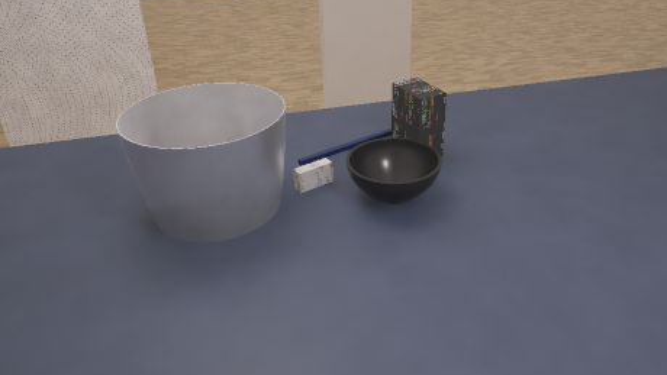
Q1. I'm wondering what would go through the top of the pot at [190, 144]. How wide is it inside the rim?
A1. roughly 7.4 inches

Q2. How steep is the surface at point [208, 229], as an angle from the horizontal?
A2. roughly 79°

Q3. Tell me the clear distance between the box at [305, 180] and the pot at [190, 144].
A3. roughly 0.7 inches

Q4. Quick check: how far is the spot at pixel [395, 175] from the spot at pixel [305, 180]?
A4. roughly 4.9 inches

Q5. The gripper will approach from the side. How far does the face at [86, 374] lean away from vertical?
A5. roughly 90°

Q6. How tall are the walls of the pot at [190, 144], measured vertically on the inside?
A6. roughly 5.0 inches

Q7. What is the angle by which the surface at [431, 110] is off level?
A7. roughly 90°

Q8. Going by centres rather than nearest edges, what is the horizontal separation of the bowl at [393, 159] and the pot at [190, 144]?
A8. roughly 9.0 inches

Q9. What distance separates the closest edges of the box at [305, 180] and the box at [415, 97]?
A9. roughly 5.1 inches

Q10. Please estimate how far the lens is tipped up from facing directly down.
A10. roughly 58°

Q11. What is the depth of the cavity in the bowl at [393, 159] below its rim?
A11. roughly 2.0 inches

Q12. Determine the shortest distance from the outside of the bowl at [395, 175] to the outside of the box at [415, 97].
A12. roughly 1.1 inches

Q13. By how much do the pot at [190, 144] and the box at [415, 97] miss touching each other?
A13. roughly 7.4 inches

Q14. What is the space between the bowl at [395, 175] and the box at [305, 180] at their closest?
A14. roughly 1.2 inches

